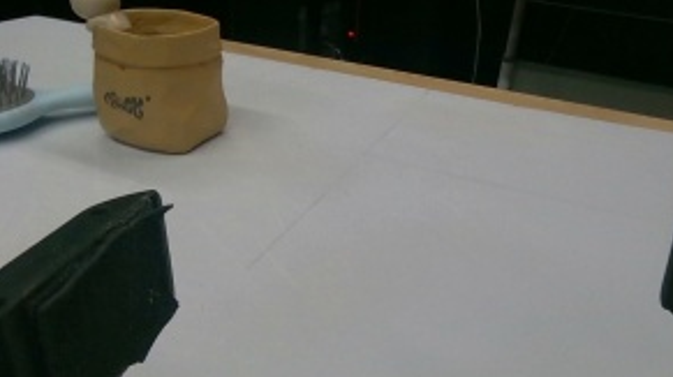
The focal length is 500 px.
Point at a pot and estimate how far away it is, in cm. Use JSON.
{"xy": [160, 79], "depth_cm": 29.6}
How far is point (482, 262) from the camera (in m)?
0.243
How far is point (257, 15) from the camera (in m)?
1.562
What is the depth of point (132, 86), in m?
0.299
